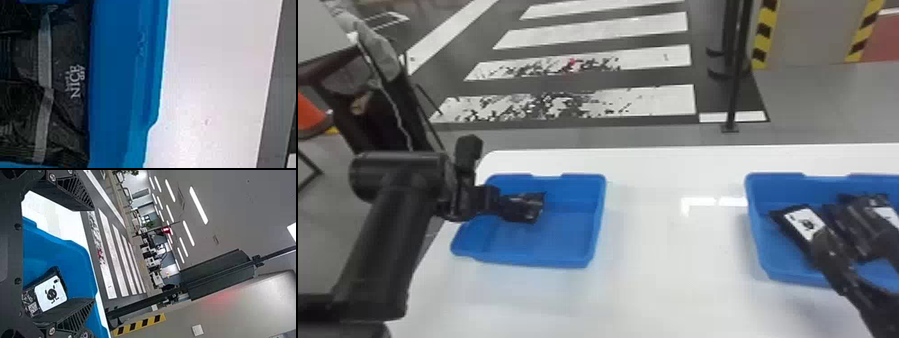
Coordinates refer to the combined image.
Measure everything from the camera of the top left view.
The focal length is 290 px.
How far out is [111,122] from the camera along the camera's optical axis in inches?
7.57

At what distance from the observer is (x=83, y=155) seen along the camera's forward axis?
8.18 inches

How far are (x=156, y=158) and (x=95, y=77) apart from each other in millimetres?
112

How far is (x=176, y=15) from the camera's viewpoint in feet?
0.819

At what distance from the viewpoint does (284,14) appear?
136.6 centimetres

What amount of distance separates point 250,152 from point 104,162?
19.5 cm

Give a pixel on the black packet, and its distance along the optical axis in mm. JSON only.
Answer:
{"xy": [69, 40], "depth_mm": 181}

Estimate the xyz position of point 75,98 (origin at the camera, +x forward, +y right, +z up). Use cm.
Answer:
(19.4, -4.9, -1.0)

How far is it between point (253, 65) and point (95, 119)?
0.594 ft

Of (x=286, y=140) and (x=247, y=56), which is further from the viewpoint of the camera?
(x=286, y=140)

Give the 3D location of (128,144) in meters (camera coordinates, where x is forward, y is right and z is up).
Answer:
(0.179, -0.012, -0.037)

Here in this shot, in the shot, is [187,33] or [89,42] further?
[187,33]

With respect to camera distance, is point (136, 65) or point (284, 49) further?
point (284, 49)

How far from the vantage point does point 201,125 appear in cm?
29.1

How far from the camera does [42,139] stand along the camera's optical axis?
188 mm

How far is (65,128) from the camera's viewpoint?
0.194 m

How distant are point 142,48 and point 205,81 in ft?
0.429

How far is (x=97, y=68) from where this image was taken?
0.657ft
